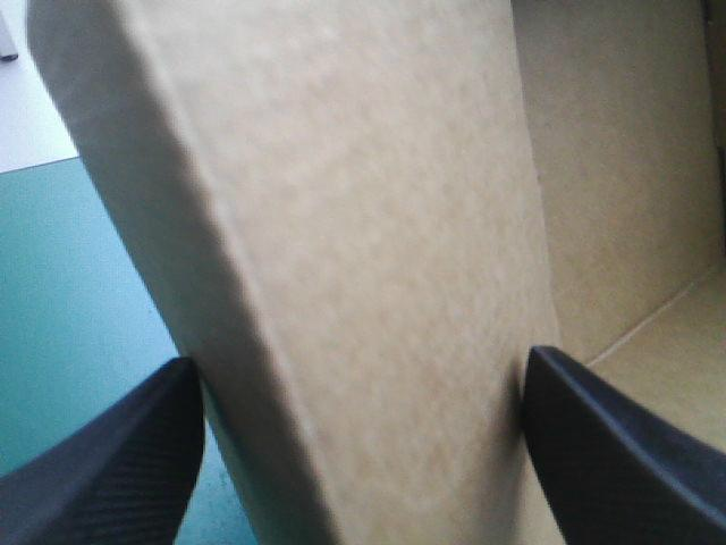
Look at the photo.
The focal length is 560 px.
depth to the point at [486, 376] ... 114 millimeters
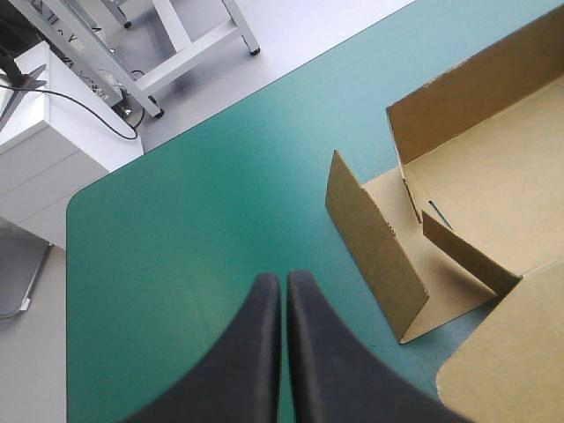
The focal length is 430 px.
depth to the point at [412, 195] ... 455 millimeters
